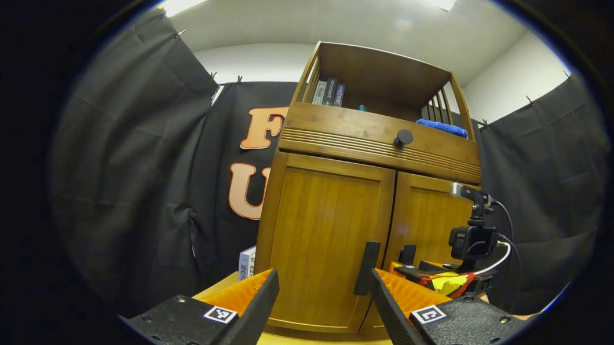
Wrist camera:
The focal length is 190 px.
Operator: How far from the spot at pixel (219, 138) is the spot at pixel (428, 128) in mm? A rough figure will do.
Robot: roughly 1000mm
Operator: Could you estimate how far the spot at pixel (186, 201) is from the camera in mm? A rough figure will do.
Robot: roughly 820mm
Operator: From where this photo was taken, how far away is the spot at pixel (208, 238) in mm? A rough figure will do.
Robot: roughly 867mm
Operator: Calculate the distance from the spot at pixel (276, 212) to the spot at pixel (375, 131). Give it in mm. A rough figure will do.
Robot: roughly 296mm
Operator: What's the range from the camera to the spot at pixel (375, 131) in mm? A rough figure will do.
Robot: roughly 394mm
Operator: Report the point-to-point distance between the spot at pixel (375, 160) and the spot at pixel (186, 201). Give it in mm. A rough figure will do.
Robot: roughly 920mm
